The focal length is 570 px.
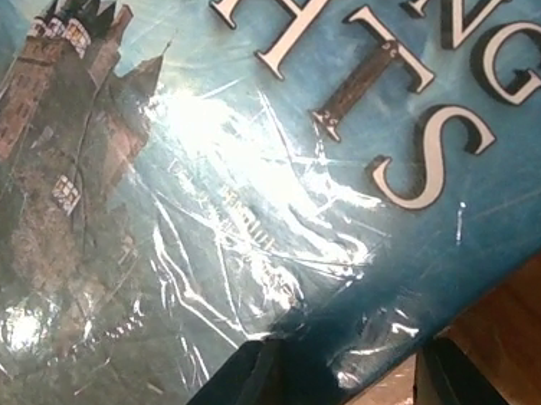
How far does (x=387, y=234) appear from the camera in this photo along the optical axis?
86mm

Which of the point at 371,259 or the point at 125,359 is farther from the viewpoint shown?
the point at 125,359

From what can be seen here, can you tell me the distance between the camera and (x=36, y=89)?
119 mm

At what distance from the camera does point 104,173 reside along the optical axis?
114mm

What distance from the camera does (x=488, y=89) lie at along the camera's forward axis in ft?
0.245

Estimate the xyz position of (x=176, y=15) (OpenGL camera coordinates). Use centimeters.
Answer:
(-1.6, 3.2, -9.8)

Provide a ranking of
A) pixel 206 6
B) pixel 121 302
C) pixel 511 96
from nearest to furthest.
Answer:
1. pixel 511 96
2. pixel 206 6
3. pixel 121 302

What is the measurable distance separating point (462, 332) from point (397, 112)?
4.2 centimetres

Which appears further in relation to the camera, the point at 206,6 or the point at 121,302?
the point at 121,302

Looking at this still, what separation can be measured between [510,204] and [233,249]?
0.047 m

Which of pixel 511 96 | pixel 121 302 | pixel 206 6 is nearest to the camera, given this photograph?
pixel 511 96

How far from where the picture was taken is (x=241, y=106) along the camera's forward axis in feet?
0.313

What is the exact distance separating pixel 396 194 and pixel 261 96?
0.091 feet

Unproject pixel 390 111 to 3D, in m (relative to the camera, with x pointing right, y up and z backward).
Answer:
(0.018, 0.014, -0.082)

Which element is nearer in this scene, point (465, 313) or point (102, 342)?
point (465, 313)

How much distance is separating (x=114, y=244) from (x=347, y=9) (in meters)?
0.064

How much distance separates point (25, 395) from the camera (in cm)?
13.6

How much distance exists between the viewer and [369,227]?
88 mm

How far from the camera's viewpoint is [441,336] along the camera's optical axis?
0.305 feet

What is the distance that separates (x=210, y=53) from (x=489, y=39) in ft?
0.152

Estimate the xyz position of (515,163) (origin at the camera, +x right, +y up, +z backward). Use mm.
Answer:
(34, 5, -75)

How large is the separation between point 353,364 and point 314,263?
0.018 meters

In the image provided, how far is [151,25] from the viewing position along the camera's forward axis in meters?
0.101
